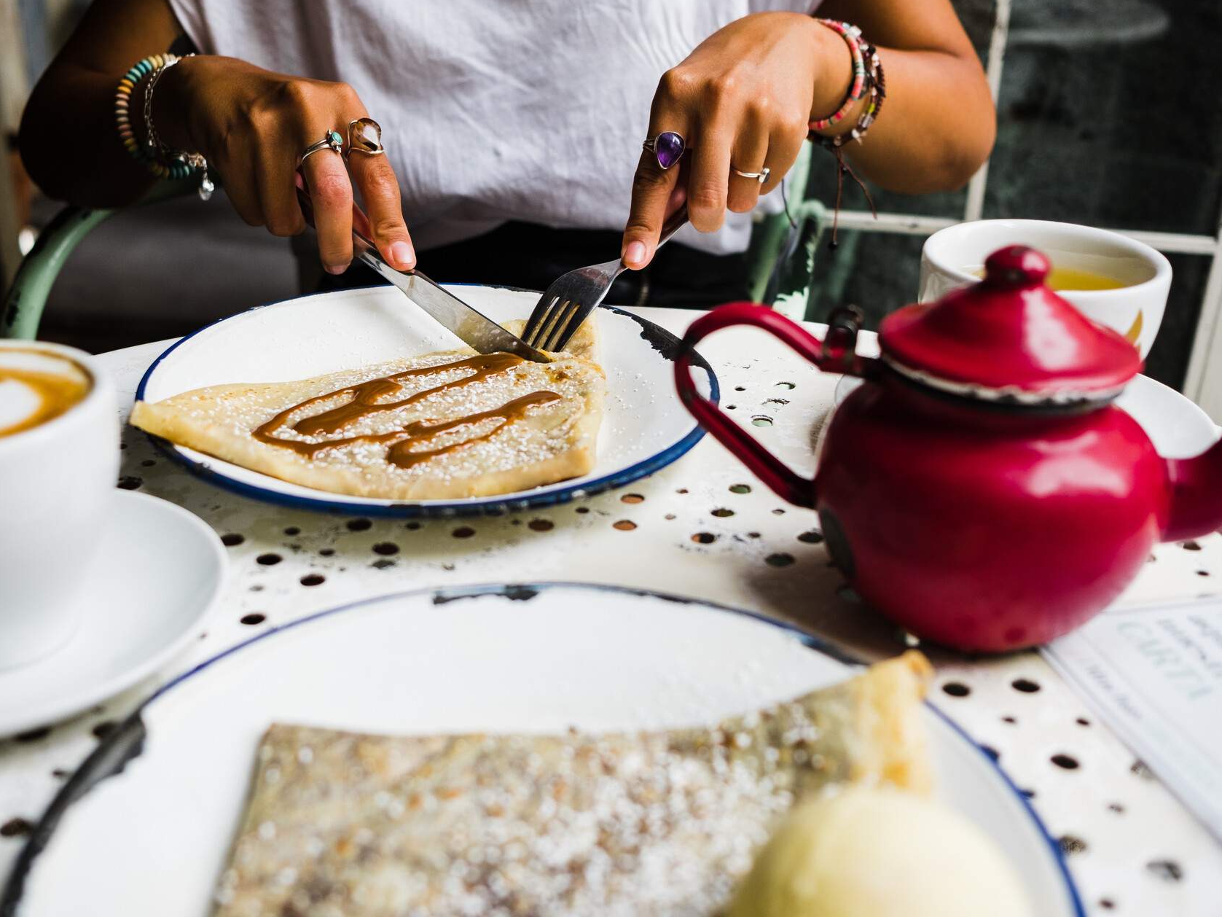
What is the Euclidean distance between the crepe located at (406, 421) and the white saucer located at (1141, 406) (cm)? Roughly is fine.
31
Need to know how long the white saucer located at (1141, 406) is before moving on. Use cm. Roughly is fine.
16
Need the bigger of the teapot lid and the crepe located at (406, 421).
crepe
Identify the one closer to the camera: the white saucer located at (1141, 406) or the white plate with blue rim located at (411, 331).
white saucer
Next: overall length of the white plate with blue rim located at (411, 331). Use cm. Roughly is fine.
27
